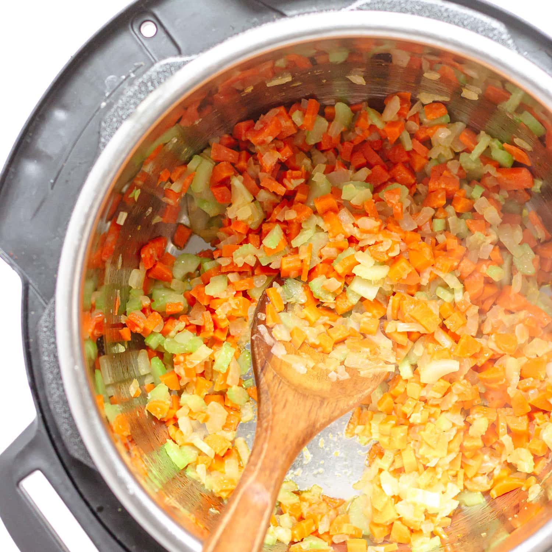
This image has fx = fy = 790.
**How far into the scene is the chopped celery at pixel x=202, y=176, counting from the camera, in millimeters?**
~347 mm

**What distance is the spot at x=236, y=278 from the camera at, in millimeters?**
~356 mm

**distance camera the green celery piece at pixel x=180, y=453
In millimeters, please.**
~339 mm

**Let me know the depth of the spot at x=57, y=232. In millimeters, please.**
~308 mm

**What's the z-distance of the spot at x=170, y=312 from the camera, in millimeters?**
~348 mm

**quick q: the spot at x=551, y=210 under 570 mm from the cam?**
yes

